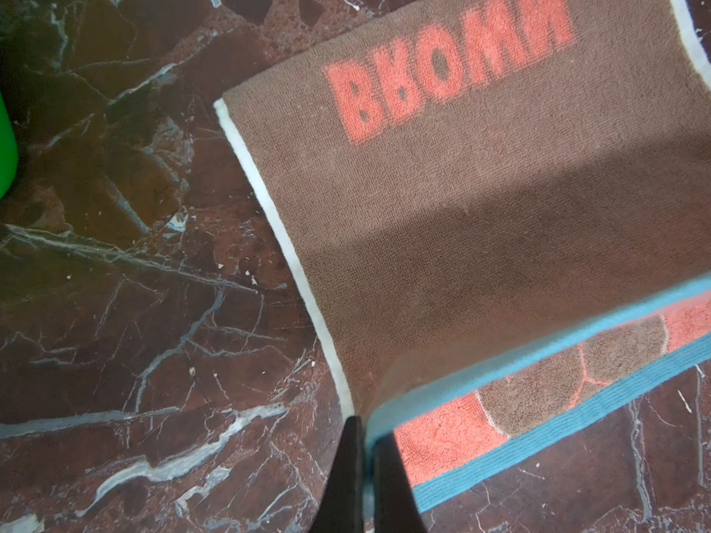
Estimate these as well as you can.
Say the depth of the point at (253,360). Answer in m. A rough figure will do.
Roughly 0.18 metres.
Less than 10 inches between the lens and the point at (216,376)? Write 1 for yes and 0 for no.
1
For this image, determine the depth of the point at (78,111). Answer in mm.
Approximately 177 millimetres.
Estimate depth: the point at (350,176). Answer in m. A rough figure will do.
About 0.17 metres from the camera.
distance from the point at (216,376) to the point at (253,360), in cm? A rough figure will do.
Roughly 2 centimetres in a straight line.
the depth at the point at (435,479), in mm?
Estimated at 175 millimetres.
